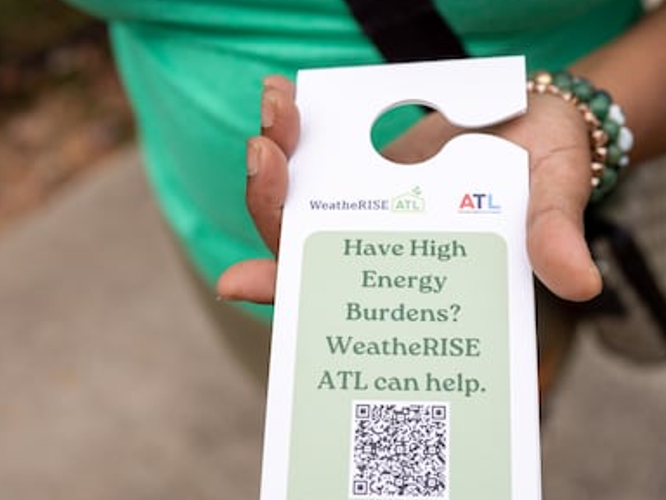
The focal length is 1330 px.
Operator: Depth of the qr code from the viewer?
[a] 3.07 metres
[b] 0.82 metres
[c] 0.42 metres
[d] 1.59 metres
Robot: [c] 0.42 metres
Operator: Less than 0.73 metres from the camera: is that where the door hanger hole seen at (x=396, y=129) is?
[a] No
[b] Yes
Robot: [b] Yes
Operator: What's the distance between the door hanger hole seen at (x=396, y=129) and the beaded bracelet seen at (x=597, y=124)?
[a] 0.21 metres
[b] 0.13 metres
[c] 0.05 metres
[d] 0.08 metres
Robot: [d] 0.08 metres
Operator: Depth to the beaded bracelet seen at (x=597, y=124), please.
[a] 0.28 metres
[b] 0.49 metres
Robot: [b] 0.49 metres
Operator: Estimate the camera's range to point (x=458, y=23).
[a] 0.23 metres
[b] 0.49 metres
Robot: [b] 0.49 metres
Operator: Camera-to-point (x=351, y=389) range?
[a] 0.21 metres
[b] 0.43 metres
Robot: [b] 0.43 metres
